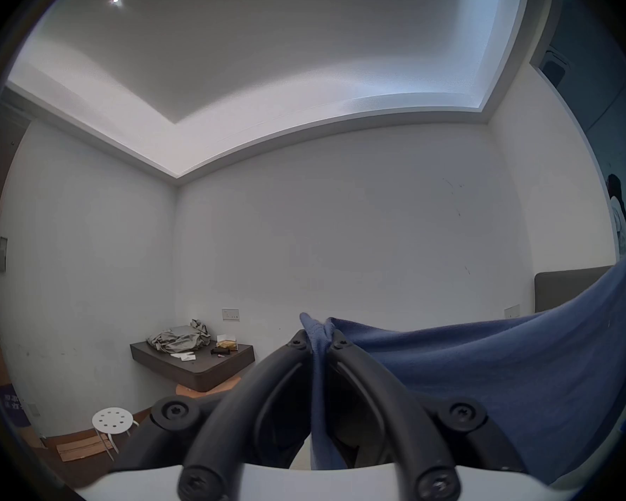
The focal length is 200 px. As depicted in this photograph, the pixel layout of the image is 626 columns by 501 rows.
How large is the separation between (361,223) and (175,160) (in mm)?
2090

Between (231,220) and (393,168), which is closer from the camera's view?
(393,168)

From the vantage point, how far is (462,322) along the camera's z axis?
1059 mm

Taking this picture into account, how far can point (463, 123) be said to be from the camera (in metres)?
1.179

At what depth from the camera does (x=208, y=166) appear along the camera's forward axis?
1648 millimetres

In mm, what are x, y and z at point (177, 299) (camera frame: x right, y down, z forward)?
(-1368, 504, 1700)

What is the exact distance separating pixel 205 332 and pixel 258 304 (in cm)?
54.4

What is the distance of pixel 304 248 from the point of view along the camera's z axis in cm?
141.5

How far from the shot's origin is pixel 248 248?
1537 mm

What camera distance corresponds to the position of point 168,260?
5.661ft

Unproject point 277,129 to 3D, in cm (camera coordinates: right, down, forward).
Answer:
(-31.6, -104.2, 150.4)

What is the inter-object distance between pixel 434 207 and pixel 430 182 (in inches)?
7.81

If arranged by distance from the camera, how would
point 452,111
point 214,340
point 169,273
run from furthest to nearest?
point 169,273, point 214,340, point 452,111

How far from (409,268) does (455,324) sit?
0.529 m

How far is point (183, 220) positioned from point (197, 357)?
136.3 centimetres

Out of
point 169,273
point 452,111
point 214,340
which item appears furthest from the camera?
point 169,273

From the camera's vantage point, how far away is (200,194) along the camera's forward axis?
177.3 centimetres

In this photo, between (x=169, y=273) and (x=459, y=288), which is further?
(x=169, y=273)

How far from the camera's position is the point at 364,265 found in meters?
1.291

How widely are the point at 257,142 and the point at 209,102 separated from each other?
573 millimetres

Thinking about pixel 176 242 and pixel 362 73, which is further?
pixel 176 242

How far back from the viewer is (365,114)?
1259 mm

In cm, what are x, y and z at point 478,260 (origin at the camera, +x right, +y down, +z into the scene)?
(114.0, 7.9, 107.4)
